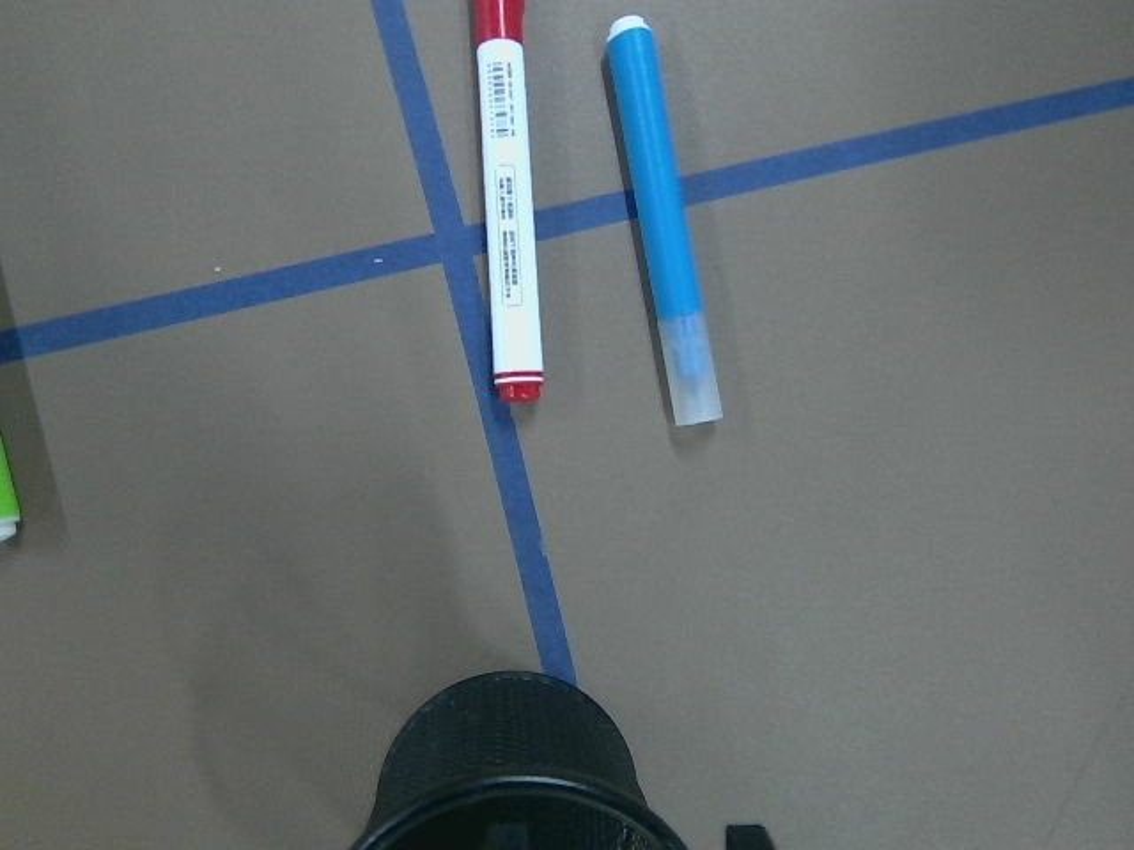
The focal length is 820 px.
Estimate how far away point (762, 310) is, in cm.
27.8
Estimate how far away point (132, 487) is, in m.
0.26
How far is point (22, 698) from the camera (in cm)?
25.0
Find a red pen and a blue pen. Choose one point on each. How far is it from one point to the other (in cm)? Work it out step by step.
Red pen: at (504, 213), depth ~ 25.7 cm
Blue pen: at (667, 231), depth ~ 26.4 cm
Gap across the image ~ 5.2 cm
Depth gap = 26.4 - 25.7 = 0.7 cm
Straight-line distance = sqrt(gap across the image**2 + depth gap**2) = sqrt(5.2**2 + 0.7**2) = 5.2 cm
